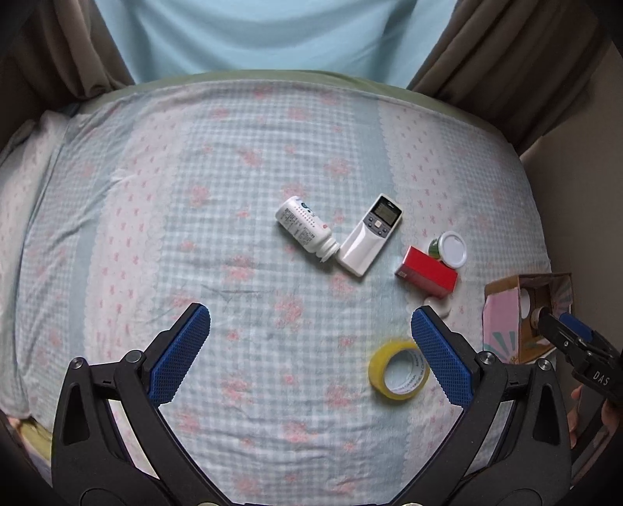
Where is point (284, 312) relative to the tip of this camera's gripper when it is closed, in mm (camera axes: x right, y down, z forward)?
(-41, 77, 217)

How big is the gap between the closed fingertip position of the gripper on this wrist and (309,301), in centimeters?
23.7

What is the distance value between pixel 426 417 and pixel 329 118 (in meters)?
0.636

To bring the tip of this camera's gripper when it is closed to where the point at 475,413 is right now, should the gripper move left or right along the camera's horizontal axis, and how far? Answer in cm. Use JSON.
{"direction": "right", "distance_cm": 4.6}

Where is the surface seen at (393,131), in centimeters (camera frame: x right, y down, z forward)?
(18.8, -24.8, 50.0)

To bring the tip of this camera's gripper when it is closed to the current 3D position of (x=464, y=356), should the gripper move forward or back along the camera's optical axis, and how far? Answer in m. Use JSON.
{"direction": "back", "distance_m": 0.064}

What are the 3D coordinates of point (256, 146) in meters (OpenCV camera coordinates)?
(-0.108, -0.180, 0.436)

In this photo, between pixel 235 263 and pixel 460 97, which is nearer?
pixel 235 263

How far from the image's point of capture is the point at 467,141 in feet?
1.773

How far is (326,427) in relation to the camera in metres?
0.288

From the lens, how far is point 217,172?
0.407m

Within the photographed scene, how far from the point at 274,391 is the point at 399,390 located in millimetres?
196

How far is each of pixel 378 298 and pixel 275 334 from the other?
0.572ft

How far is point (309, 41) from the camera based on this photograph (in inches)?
24.13

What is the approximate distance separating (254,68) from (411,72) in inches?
22.06

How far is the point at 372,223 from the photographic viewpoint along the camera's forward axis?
39.9 cm

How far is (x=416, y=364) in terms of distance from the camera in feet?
1.100

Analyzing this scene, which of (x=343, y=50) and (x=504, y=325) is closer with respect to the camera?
(x=504, y=325)

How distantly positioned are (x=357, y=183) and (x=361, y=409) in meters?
0.397

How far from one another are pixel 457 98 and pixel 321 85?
1.603ft

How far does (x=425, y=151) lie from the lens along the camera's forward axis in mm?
496

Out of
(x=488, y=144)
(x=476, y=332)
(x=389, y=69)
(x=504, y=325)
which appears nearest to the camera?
(x=504, y=325)

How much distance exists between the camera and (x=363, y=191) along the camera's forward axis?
433 mm

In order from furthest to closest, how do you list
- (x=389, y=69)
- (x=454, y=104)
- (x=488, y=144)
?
(x=389, y=69), (x=454, y=104), (x=488, y=144)

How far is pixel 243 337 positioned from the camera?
32.8 centimetres

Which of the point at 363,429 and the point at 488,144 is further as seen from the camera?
the point at 488,144

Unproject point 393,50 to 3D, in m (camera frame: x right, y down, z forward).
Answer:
(0.292, -0.671, 0.628)
